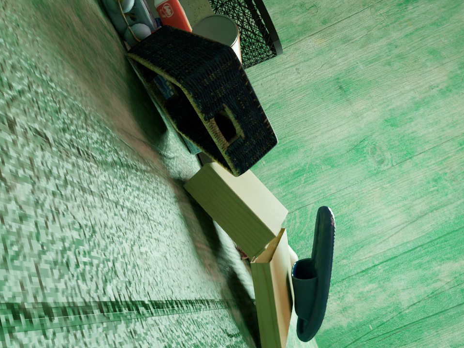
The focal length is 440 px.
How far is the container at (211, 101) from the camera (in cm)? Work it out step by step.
Edges: (160, 28), (256, 163)
Physical size ≈ 20.7 cm
Apparent size = √((256 - 160)² + (163 - 28)²) = 166 px
Distance from the camera = focal length × physical size / apparent size = 440 × 20.7 / 166 = 54.9 cm
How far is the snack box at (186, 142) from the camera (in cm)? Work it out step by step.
Edges: (155, 19), (196, 154)
Physical size ≈ 23.2 cm
Apparent size = √((196 - 155)² + (154 - 19)²) = 141 px
Distance from the camera = focal length × physical size / apparent size = 440 × 23.2 / 141 = 72.4 cm
